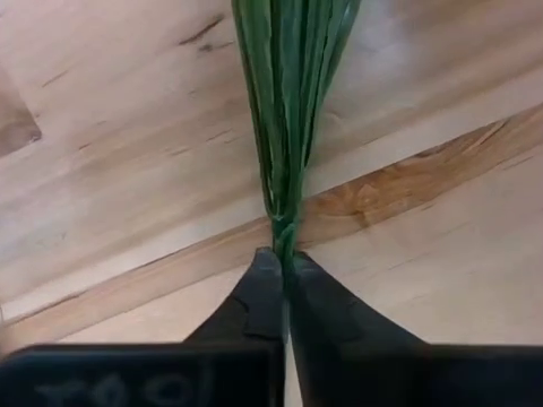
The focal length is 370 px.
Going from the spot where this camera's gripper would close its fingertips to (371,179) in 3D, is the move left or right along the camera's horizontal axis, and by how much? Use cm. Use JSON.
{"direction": "right", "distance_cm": 2.3}

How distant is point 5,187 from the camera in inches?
3.81

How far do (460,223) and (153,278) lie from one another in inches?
3.57

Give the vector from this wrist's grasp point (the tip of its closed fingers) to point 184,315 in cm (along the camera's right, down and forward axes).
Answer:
(-3.2, 1.5, 0.3)

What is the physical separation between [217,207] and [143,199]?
0.82 inches

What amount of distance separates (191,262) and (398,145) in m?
0.066

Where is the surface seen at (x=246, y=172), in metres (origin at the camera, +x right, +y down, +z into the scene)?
(-0.007, -0.008, 0.099)

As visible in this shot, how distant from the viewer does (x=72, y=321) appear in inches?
4.38

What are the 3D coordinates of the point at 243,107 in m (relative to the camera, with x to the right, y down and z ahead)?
(-0.007, -0.024, 0.093)

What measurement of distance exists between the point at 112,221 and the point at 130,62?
43 millimetres

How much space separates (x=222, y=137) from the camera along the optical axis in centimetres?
9.6

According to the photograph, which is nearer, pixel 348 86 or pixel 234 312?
pixel 234 312

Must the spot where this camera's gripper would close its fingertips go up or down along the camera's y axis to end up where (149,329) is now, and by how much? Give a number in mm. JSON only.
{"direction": "down", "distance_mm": 20}

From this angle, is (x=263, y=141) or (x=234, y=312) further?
(x=263, y=141)

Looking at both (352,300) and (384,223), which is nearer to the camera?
(352,300)

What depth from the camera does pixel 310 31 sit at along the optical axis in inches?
3.48

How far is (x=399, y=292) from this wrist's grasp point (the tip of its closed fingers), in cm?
3.5

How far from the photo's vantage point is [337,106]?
0.095 m

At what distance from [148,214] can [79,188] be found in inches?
0.78

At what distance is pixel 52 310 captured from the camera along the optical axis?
110 millimetres

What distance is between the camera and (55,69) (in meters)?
0.088

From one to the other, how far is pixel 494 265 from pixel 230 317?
0.087 m

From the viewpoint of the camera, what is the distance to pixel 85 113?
9.2cm

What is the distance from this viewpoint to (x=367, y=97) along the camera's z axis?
0.094m

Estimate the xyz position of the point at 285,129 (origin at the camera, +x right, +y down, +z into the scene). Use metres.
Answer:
(0.004, -0.019, 0.096)
